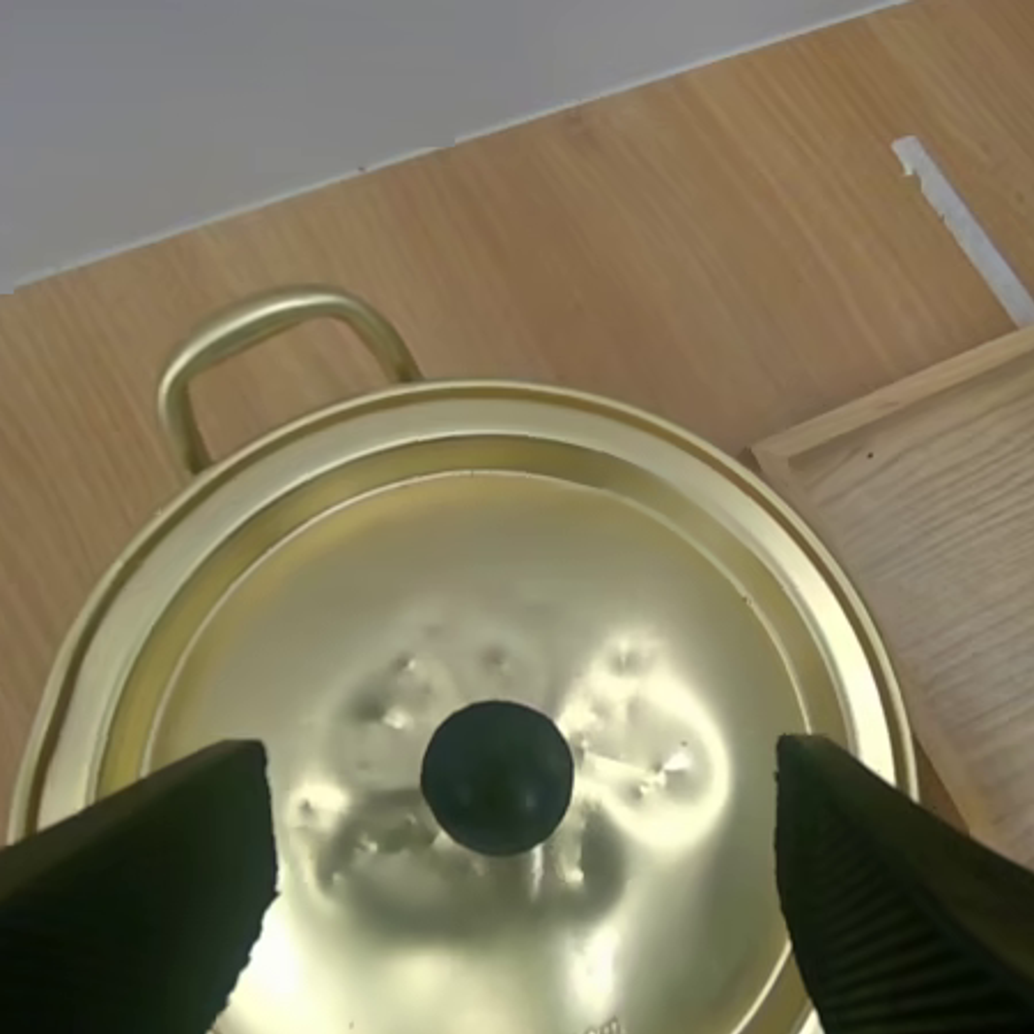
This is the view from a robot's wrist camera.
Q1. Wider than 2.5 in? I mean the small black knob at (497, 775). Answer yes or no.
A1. No.

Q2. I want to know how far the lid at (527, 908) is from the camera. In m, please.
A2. The lid at (527, 908) sits about 0.164 m away.

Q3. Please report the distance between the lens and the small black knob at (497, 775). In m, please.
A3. About 0.148 m.

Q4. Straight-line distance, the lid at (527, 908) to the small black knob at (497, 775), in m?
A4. I get 0.033 m.

